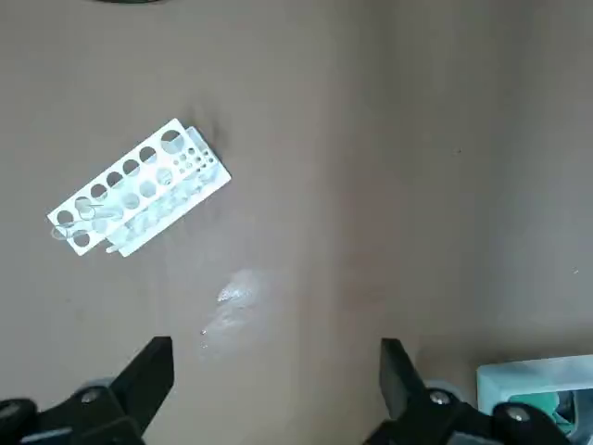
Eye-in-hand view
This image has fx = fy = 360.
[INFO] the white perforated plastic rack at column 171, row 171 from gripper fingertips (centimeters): 37.5
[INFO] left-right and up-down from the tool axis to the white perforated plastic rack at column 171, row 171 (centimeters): left: 16.4, up: 8.4
